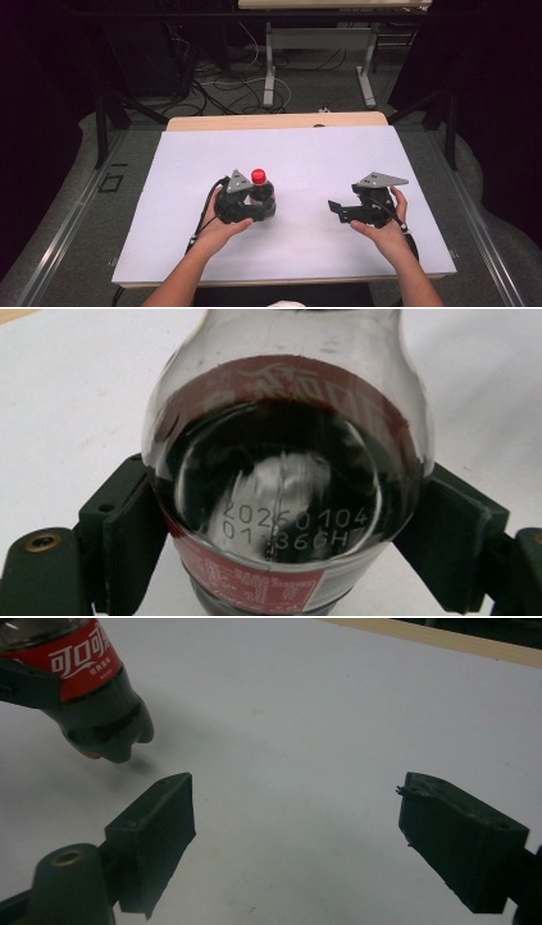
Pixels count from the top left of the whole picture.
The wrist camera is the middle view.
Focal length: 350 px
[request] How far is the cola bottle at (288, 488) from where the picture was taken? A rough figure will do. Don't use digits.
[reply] seven centimetres
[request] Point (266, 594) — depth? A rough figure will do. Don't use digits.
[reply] eight centimetres
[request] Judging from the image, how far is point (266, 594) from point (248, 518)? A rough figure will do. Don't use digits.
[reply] two centimetres
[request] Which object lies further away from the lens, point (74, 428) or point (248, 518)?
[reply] point (74, 428)
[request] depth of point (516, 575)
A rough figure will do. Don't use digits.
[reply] seven centimetres
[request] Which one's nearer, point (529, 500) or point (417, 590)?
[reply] point (417, 590)
